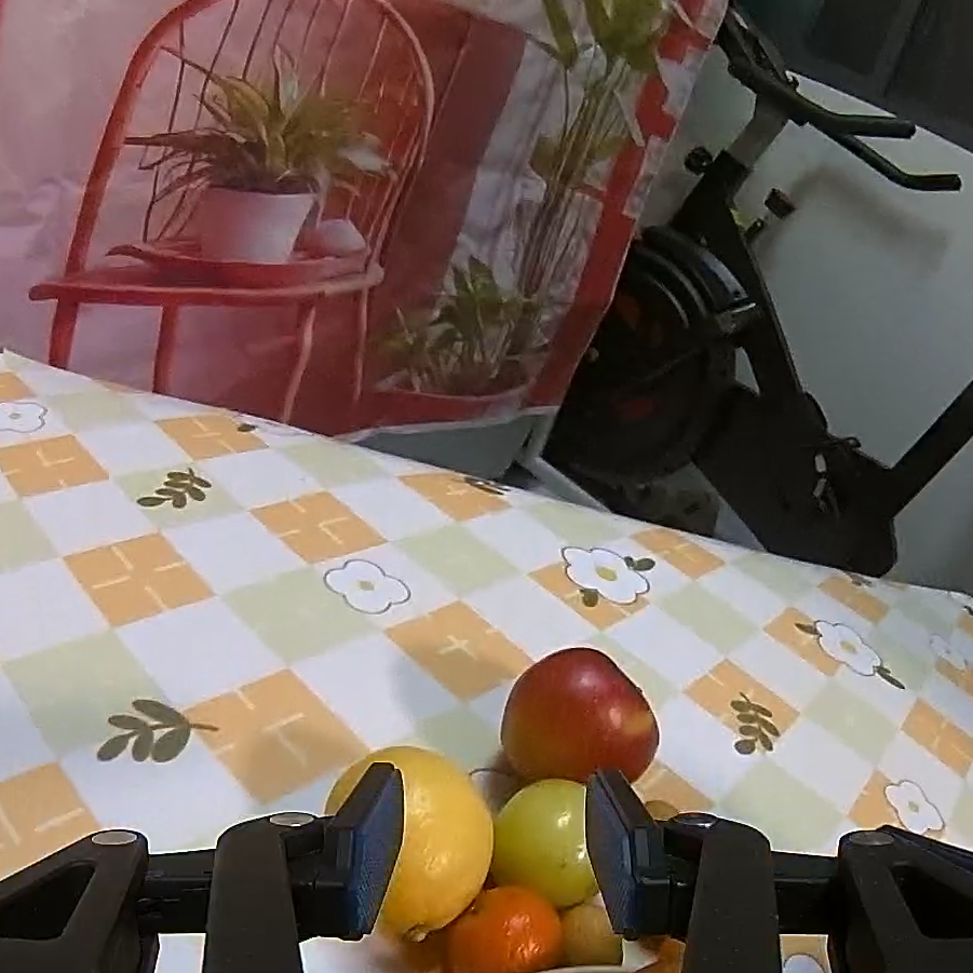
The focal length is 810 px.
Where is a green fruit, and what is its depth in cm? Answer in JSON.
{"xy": [539, 851], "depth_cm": 25.9}
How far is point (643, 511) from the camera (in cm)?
156.6
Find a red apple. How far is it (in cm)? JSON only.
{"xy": [575, 719], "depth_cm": 28.9}
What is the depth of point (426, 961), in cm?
24.9
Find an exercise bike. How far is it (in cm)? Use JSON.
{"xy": [653, 402], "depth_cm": 141.2}
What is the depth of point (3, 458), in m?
0.383
